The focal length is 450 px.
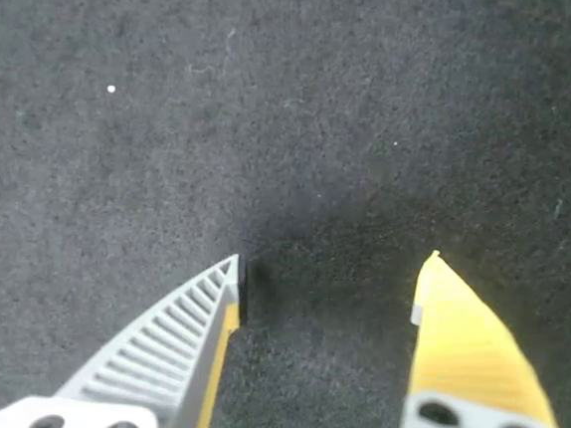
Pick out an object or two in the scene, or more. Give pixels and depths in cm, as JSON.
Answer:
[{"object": "black cloth", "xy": [158, 115], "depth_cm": 12.4}]

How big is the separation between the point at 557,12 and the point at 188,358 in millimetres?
120

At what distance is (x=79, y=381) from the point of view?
8.2 centimetres

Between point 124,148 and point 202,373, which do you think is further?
point 124,148

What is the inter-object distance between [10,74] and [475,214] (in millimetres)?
135

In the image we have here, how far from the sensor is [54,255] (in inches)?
5.25

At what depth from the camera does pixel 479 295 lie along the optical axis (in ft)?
0.429

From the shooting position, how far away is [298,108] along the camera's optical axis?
12.2cm

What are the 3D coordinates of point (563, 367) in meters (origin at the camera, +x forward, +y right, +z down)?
(0.134, 0.080, 0.044)

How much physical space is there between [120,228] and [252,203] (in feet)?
0.130

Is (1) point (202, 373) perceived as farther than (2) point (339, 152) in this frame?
No

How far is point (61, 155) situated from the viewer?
0.127 meters

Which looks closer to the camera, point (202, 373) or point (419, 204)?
point (202, 373)

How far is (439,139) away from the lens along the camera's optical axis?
0.122 metres

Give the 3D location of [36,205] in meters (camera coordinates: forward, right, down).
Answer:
(0.131, -0.073, -0.002)

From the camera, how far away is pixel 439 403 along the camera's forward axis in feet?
0.252

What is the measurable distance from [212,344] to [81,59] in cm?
8.5

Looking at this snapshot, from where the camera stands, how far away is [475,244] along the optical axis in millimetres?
128
